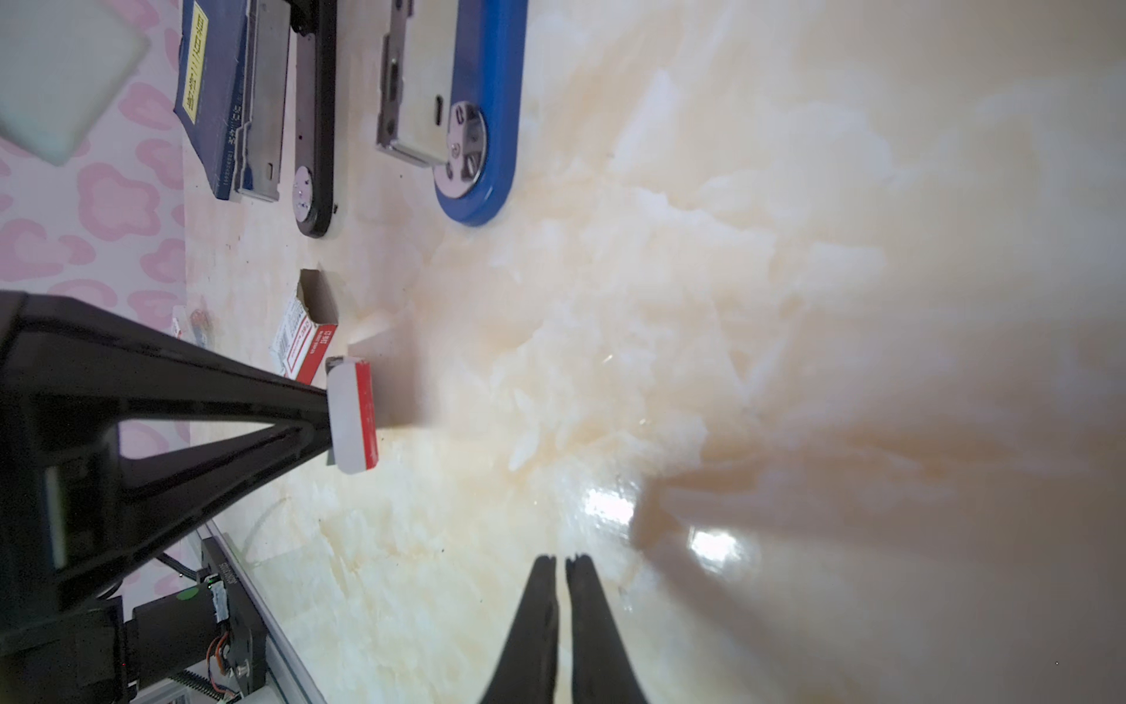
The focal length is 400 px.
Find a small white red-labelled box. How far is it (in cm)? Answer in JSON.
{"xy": [349, 375], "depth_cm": 14.3}
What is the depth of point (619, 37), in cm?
10.4
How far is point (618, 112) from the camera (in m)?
0.105
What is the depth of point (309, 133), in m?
0.218
